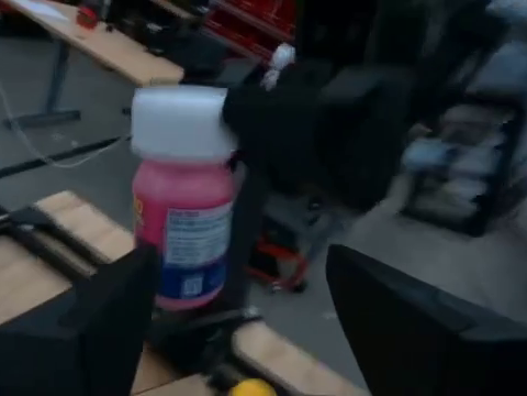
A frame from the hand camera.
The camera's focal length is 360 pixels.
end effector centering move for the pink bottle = left 0.8 inches, then up 0.8 inches
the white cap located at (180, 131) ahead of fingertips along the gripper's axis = 0.8 inches
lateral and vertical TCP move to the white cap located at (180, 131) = left 0.8 inches, then up 1.5 inches
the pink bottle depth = 4.8 inches
